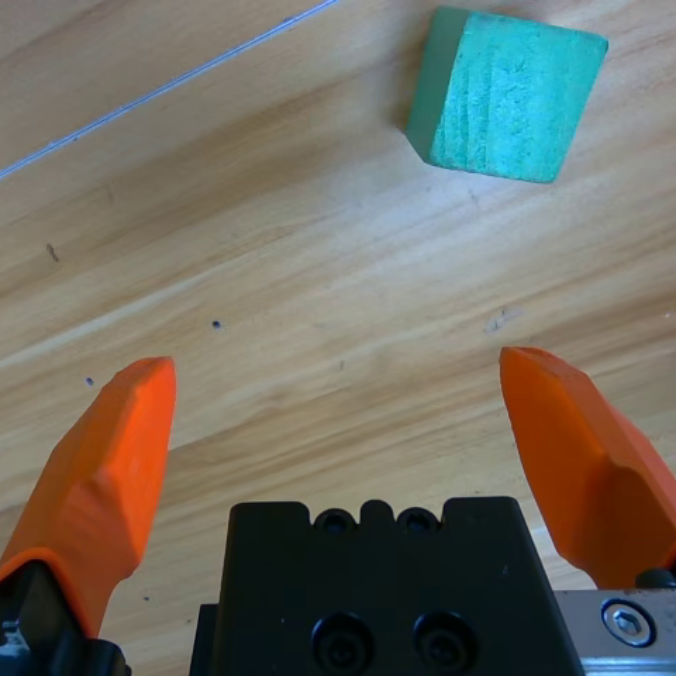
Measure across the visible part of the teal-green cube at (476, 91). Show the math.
Actual size ≈ 5.0 cm
Opposite edges: (419, 80), (582, 113)
Size in the image = sqrt((582 - 419)^2 + (113 - 80)^2) = 166 px
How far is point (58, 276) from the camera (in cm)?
22.4
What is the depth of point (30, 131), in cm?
19.4
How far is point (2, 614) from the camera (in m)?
0.072
